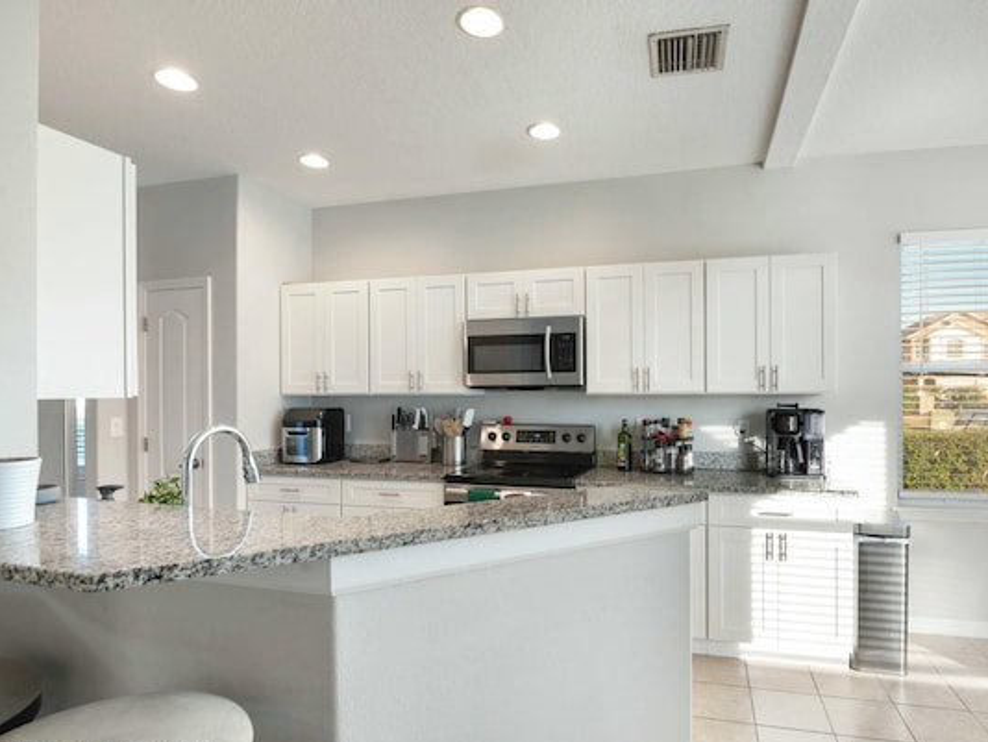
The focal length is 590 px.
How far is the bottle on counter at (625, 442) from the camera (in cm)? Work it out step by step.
Endpoints: (624, 419), (624, 471)
True size ~ 32.4 cm
Size in pixels = 471 - 419 = 52 px
Depth = focal length * true size / size in pixels = 590 * 32.4 / 52 = 367.6 cm
